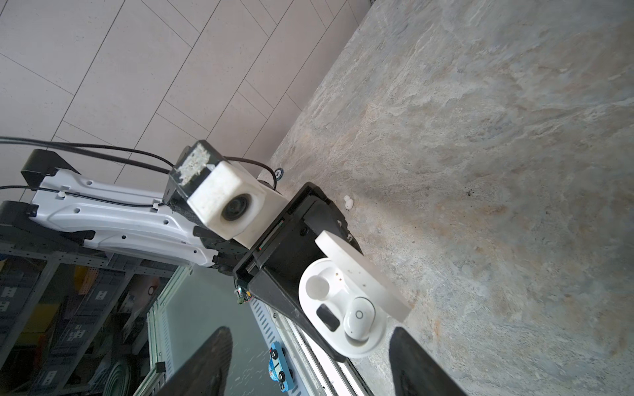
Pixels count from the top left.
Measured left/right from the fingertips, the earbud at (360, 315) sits 3 centimetres to the right.
